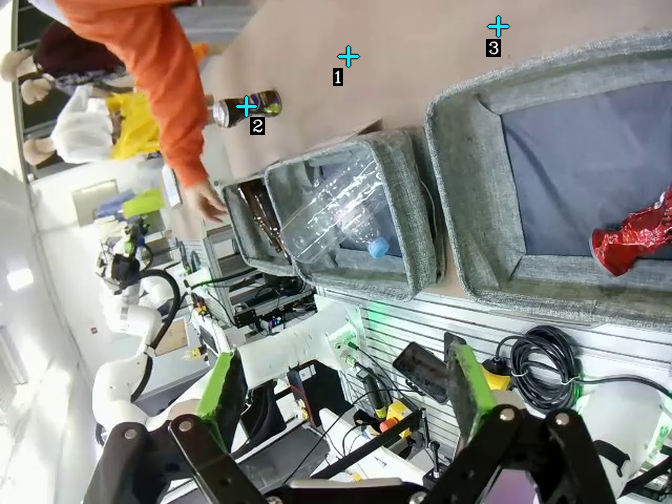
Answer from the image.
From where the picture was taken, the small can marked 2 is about 70.4 cm away.
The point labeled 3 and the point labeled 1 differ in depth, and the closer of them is the point labeled 3.
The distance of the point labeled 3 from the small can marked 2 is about 51.9 cm.
